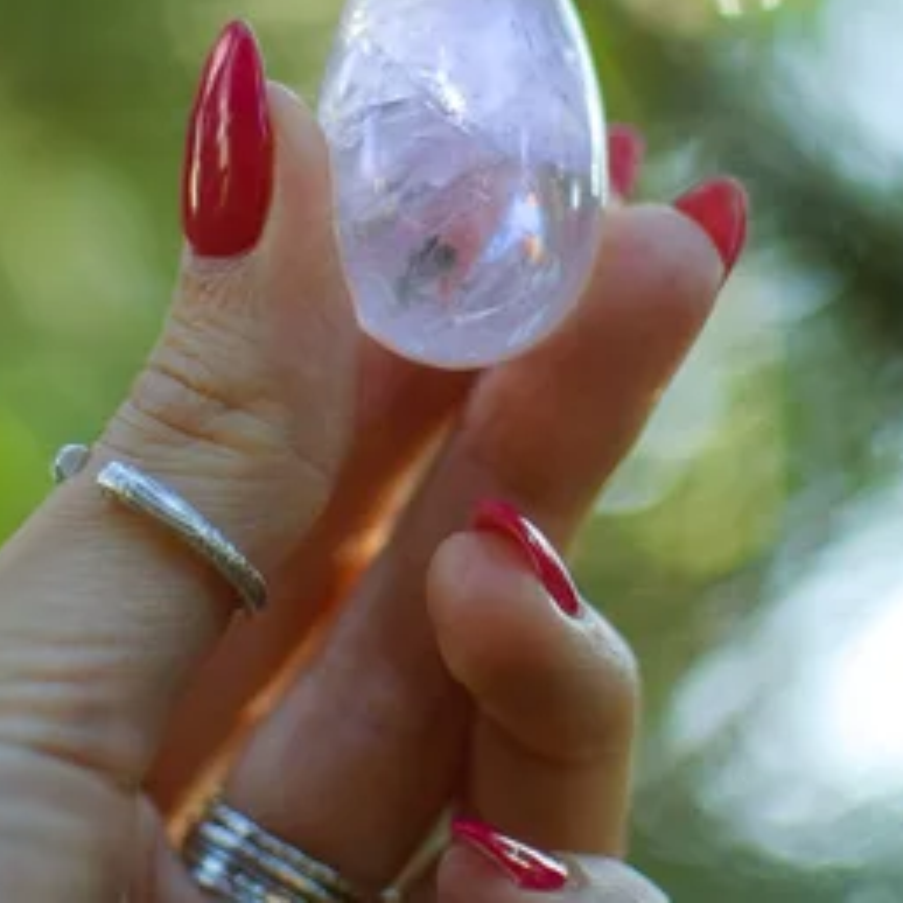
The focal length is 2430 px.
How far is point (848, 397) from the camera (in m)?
0.276
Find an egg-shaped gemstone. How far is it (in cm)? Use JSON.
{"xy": [463, 138], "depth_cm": 21.1}
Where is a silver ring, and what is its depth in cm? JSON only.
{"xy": [173, 519], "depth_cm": 19.7}
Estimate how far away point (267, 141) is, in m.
0.204
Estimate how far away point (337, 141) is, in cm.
21.6
